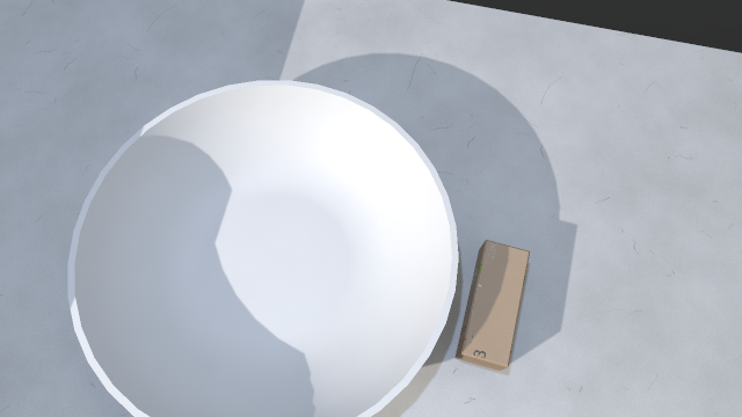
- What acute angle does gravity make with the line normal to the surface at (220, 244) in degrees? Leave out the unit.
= 0
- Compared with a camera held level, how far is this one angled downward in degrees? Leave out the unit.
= 69
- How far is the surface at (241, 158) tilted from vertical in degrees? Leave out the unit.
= 57
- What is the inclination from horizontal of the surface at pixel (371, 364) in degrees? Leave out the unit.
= 41
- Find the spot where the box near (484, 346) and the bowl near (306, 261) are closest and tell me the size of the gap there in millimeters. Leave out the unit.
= 18
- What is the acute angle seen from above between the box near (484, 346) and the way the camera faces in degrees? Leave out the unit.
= 13
